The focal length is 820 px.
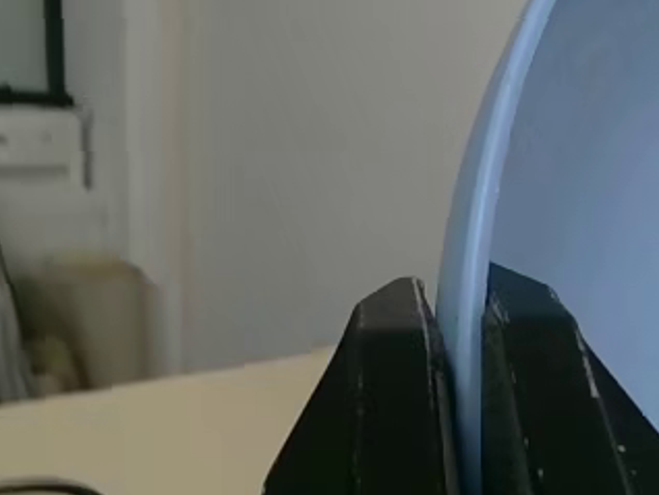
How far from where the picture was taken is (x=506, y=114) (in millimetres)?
82

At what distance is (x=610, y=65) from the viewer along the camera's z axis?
124 millimetres

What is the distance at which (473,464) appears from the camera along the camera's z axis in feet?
0.239

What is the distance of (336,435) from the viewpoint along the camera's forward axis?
6.7 centimetres

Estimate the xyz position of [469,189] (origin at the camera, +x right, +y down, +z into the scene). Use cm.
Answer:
(1.4, -0.6, 8.1)

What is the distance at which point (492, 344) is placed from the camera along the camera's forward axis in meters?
0.074

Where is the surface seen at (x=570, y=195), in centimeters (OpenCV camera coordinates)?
(3.6, -0.8, 12.1)

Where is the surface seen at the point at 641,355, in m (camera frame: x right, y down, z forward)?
(0.050, 0.017, 0.128)

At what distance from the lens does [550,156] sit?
0.118 meters

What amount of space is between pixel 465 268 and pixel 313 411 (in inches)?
0.80

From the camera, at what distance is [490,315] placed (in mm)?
76

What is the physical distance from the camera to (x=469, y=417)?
0.074 metres

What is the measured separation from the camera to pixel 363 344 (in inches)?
2.86
